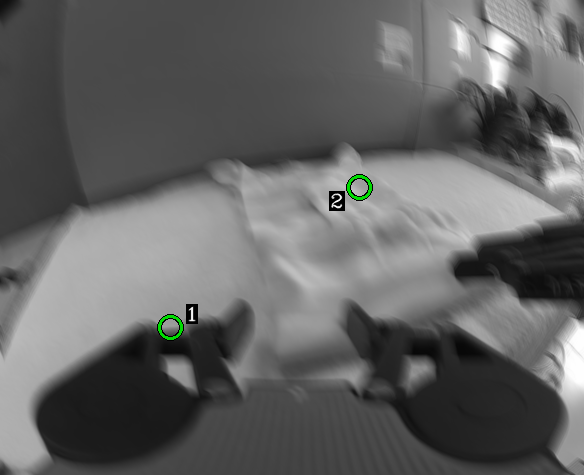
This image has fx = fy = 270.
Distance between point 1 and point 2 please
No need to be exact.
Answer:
About 0.28 meters
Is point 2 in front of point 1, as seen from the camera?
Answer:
No
